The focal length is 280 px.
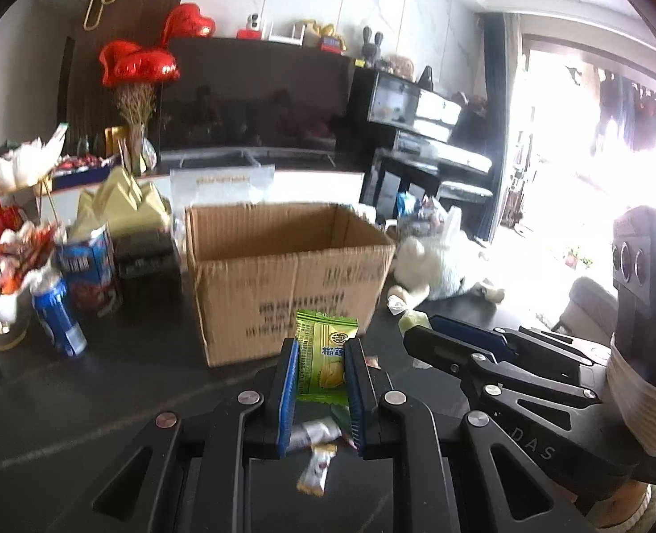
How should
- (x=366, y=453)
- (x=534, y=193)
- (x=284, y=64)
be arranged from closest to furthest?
1. (x=366, y=453)
2. (x=284, y=64)
3. (x=534, y=193)

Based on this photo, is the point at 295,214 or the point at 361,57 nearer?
the point at 295,214

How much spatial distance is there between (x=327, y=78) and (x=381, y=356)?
171.7cm

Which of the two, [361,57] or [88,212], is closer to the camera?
[88,212]

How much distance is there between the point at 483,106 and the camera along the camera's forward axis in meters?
1.907

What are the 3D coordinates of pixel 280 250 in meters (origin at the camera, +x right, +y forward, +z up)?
(-0.075, 0.425, 0.025)

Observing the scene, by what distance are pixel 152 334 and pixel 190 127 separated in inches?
56.15

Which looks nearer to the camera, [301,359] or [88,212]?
[301,359]

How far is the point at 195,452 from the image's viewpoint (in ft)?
0.186

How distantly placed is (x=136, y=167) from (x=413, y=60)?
2.132 m

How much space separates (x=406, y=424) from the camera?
2.41 inches

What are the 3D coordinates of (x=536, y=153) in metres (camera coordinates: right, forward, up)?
(2.817, 2.667, 1.549)

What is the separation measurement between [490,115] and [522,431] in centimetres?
267.6

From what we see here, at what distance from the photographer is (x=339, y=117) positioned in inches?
64.98

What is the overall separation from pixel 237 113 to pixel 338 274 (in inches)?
59.10

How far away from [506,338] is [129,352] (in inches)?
16.00

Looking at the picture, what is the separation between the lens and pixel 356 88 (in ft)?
5.179

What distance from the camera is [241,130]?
56.68 inches

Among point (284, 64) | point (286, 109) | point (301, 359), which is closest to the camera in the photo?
point (301, 359)

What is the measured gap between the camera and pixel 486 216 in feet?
6.719

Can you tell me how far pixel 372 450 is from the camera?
0.061 meters

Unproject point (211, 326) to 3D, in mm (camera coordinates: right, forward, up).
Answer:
(-122, 265, -63)

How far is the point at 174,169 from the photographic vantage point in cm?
120.2
